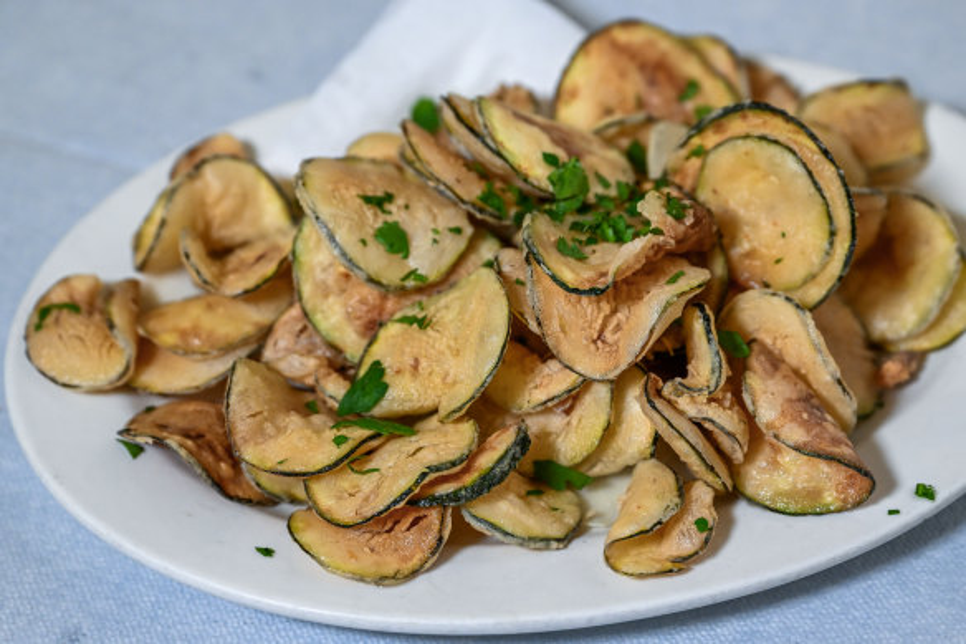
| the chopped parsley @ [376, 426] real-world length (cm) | 1.7 |
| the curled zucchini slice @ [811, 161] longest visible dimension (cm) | 4.7 |
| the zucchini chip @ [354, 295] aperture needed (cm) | 4.7 |
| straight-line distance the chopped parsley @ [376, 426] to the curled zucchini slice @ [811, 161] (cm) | 11.7 |
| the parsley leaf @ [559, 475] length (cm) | 1.3 |
